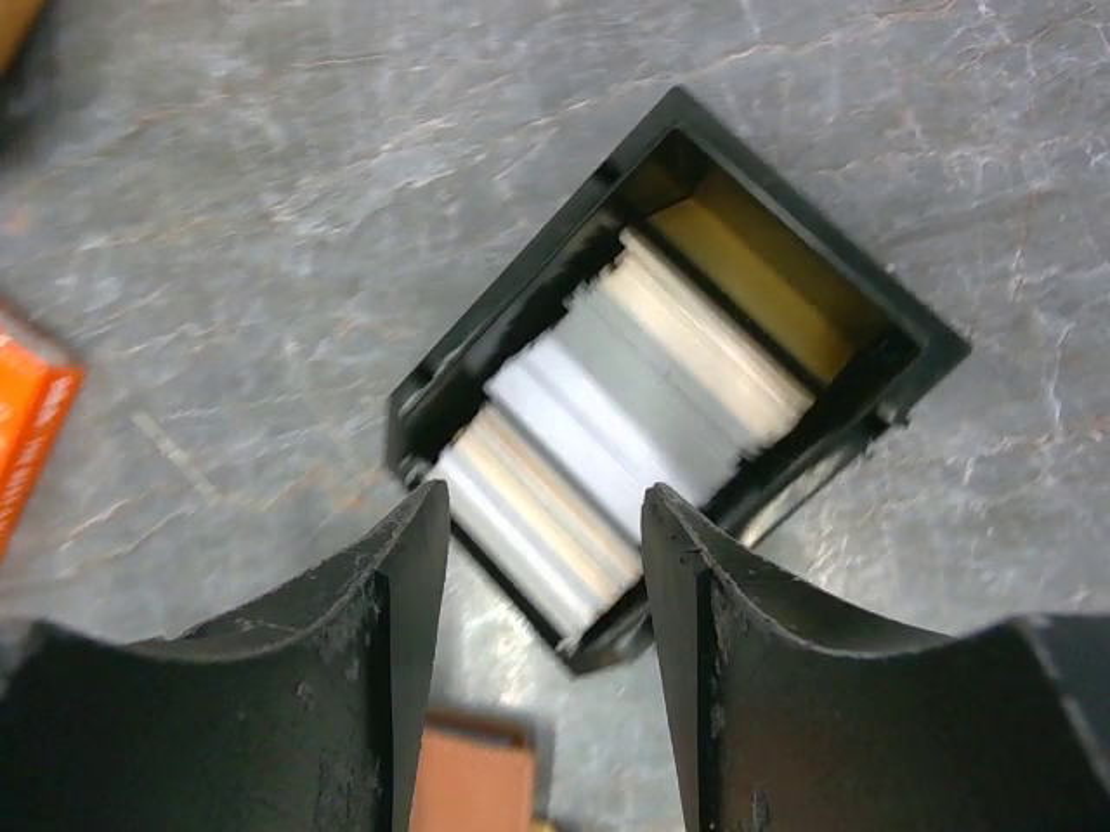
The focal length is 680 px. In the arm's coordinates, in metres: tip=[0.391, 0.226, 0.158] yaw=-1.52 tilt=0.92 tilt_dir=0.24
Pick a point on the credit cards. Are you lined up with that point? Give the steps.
Credit cards: pixel (640, 392)
Where the gripper would land if lowered straight down: (614, 469)
Error right in the picture ≈ 0.010 m
Error up in the picture ≈ 0.028 m
Picture right, in the arm's axes = (cos(yaw), sin(yaw)) = (cos(-1.52), sin(-1.52)) = (0.051, -0.999)
Picture up, in the arm's axes = (-sin(yaw), cos(yaw)) = (0.999, 0.051)
Move = error right × picture right + error up × picture up = 0.010 × (0.051, -0.999) + 0.028 × (0.999, 0.051) = (0.028, -0.009) m
New position = tip + move = (0.391, 0.226) + (0.028, -0.009) = (0.419, 0.217) m
Length of the move = √(0.028² + (-0.009)²) = 0.029 m
Lined up (within 0.02 m)? 0.029 ≥ 0.02, so no
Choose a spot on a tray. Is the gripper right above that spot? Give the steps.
Tray: pixel (531, 269)
Where the gripper would land if lowered straight down: (614, 469)
Error right in the picture ≈ -0.023 m
Error up in the picture ≈ 0.070 m
Picture right, in the arm's axes = (cos(yaw), sin(yaw)) = (cos(-1.52), sin(-1.52)) = (0.051, -0.999)
Picture up, in the arm's axes = (-sin(yaw), cos(yaw)) = (0.999, 0.051)
Move = error right × picture right + error up × picture up = -0.023 × (0.051, -0.999) + 0.070 × (0.999, 0.051) = (0.069, 0.027) m
New position = tip + move = (0.391, 0.226) + (0.069, 0.027) = (0.460, 0.253) m
Length of the move = √(0.069² + 0.027²) = 0.074 m
Lined up (within 0.02 m)? 0.074 ≥ 0.02, so no
